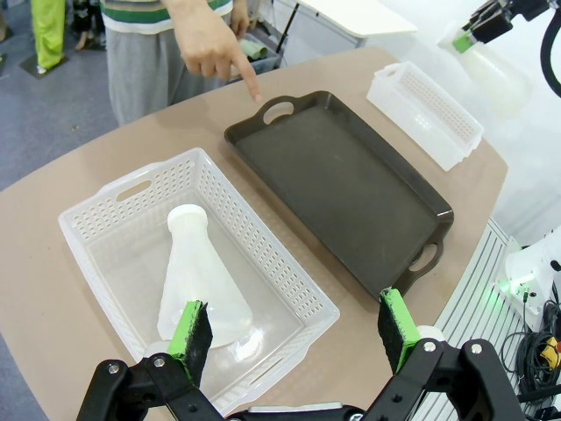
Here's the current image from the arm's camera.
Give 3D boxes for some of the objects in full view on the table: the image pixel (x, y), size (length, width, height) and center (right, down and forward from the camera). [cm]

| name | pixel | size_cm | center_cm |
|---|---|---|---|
| dark brown tray | [365, 203] | [42.1, 26.5, 2.1] | [12.6, -5.6, 55.4] |

